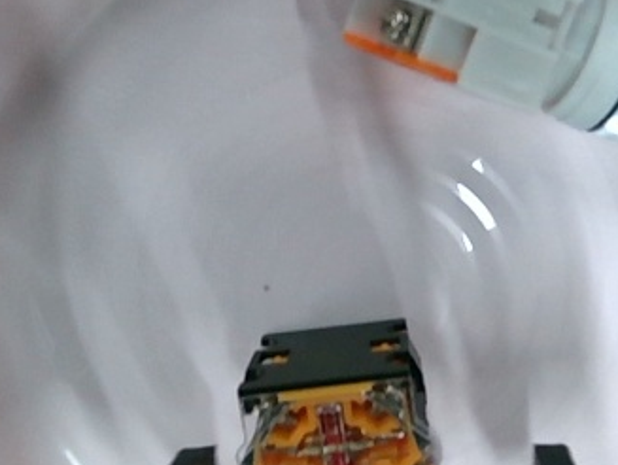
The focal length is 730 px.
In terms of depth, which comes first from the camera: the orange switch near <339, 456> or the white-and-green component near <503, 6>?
The white-and-green component, I think.
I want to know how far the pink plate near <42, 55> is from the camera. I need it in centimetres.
14.5 centimetres.
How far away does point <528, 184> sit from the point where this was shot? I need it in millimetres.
Maybe 147 millimetres.
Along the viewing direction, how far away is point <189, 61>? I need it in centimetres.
14.5 centimetres, roughly.
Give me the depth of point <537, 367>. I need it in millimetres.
Roughly 158 millimetres from the viewpoint.
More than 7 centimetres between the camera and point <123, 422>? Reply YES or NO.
YES.
